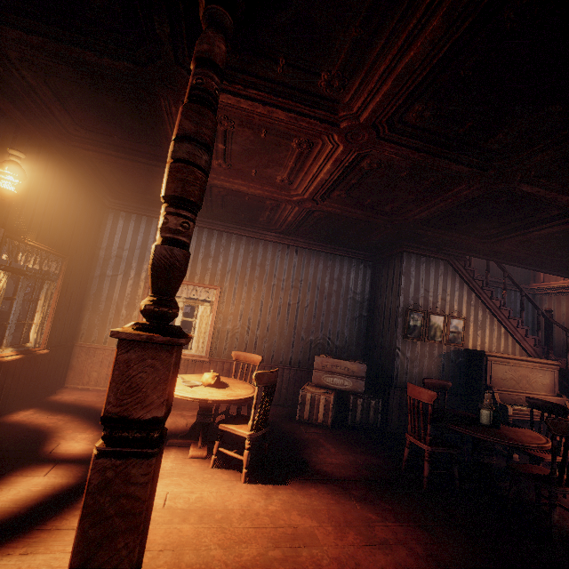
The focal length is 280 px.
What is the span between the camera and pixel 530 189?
12.1 feet

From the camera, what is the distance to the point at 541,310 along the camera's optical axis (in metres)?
6.90

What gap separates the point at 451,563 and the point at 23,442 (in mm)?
4650

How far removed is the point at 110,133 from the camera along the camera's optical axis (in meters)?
3.75

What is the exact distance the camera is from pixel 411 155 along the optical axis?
3330 millimetres

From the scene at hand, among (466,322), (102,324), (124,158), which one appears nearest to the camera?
(124,158)

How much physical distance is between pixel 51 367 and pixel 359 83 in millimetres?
6321

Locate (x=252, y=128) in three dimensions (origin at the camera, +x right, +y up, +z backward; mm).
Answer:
(-372, 1788, -3260)

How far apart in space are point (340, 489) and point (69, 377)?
18.0 feet

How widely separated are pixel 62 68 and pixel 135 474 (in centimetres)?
364

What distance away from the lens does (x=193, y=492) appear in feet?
9.50

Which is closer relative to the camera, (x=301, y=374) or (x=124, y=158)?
(x=124, y=158)

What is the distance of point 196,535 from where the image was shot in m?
2.33

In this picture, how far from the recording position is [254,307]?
21.9ft

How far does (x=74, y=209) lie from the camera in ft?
16.4

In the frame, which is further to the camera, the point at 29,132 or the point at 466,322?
the point at 466,322

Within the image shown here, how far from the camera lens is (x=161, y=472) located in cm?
316

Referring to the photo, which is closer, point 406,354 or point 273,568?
point 273,568

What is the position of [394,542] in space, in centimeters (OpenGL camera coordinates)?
(99, -234, -258)

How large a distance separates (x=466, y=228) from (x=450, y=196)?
134cm

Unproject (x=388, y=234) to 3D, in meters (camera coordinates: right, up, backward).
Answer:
(2.15, 1.04, -5.91)

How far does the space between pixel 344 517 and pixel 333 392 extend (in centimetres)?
290

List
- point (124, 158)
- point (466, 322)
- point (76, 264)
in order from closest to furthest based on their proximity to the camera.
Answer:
point (124, 158) < point (76, 264) < point (466, 322)
